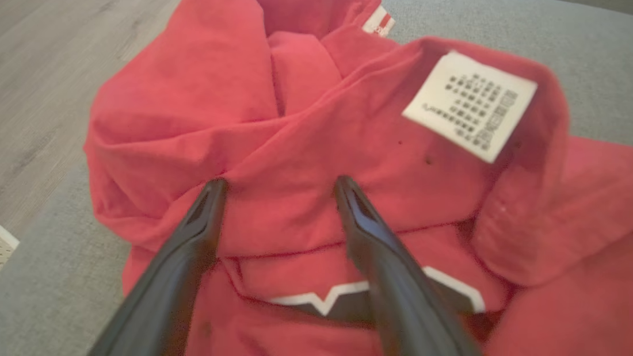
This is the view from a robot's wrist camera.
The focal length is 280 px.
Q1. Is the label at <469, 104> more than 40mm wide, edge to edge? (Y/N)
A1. N

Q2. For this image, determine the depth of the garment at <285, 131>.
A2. 9.1cm

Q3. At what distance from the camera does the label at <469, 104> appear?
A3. 7.4cm

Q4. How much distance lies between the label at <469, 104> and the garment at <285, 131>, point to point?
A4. 5.2cm

